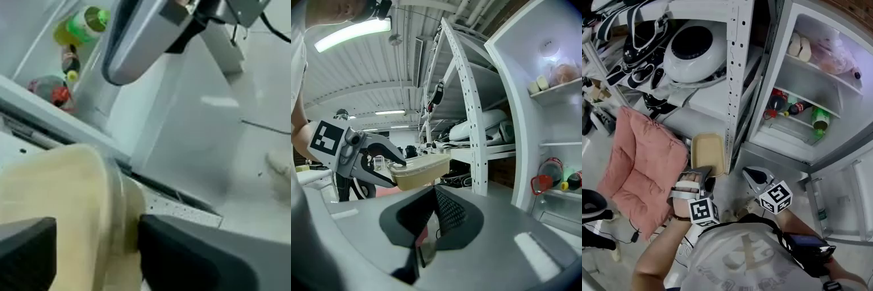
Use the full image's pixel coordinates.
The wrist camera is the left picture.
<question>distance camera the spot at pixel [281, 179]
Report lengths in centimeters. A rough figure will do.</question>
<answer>It's 89 centimeters away.</answer>
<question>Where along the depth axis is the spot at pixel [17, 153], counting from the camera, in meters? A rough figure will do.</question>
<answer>That's 0.25 meters.</answer>
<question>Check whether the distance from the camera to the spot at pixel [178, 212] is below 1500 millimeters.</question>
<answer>Yes</answer>
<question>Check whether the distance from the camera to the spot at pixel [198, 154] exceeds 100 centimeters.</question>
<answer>No</answer>
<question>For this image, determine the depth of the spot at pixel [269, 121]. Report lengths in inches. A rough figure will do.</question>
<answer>Depth: 40 inches.</answer>
